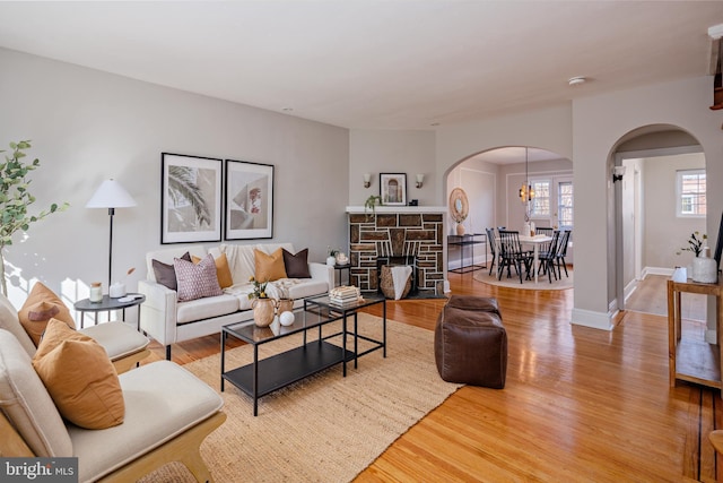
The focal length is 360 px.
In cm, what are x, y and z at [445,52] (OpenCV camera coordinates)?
(71, -159, 303)

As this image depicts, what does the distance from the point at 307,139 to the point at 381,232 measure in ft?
5.86

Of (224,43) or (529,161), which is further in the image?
(529,161)

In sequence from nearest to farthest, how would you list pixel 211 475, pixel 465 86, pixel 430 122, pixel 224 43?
pixel 211 475 < pixel 224 43 < pixel 465 86 < pixel 430 122

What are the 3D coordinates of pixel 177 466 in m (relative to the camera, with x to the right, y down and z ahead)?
(-0.94, 1.16, 1.84)

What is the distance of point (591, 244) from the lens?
165 inches

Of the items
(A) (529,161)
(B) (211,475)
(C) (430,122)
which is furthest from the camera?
(A) (529,161)

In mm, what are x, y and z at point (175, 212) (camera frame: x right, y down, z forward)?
(-2053, -325, 3963)

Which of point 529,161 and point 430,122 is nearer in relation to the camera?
point 430,122

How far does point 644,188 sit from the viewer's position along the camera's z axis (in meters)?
7.02

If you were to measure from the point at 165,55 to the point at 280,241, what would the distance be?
252 cm

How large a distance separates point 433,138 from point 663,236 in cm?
502

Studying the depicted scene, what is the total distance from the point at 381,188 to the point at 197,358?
3.71 m

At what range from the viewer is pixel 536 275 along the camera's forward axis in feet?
21.5

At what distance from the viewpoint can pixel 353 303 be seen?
2.96 m

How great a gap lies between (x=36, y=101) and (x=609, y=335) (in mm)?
5949

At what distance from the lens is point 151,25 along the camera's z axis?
2.59 m

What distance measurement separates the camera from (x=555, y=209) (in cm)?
886

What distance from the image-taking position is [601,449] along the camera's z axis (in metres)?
1.94

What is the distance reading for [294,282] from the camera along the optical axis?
4215 millimetres

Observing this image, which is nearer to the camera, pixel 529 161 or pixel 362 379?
pixel 362 379

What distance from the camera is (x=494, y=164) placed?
377 inches

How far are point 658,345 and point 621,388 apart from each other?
1282 mm
